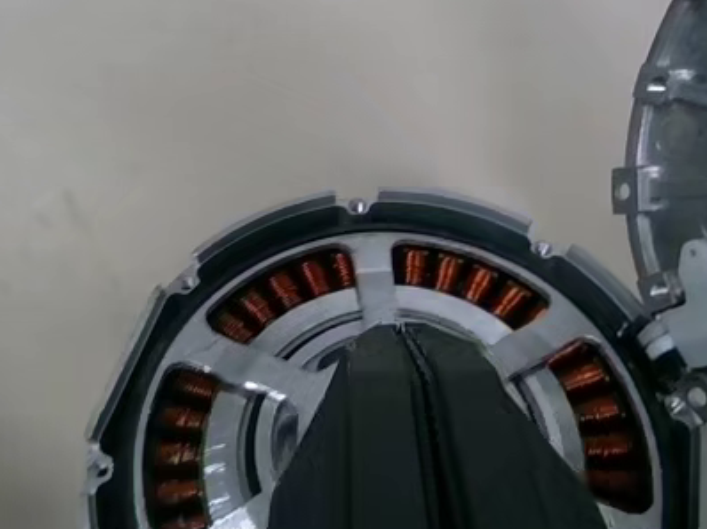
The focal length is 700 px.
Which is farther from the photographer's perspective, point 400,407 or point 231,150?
point 231,150

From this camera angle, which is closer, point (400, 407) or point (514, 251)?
point (400, 407)

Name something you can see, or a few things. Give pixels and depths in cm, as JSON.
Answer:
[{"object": "spoked rotor", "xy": [373, 283], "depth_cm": 11.5}]

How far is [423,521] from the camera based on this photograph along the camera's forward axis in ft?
0.198

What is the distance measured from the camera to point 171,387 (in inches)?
4.26

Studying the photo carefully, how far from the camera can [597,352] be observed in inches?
4.57

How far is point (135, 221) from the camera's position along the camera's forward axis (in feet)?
0.530

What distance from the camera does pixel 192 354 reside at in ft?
0.358

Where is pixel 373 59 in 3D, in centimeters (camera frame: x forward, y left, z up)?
(17.7, -0.5, 5.1)

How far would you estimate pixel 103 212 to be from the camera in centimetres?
16.3

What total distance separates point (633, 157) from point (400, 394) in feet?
0.195

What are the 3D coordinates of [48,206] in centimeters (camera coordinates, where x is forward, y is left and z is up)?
(16.4, 7.3, 1.4)

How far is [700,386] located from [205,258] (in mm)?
79

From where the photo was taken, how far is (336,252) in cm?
11.7

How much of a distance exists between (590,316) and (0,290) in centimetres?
12.6

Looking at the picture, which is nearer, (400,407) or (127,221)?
(400,407)

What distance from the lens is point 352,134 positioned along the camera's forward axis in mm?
168
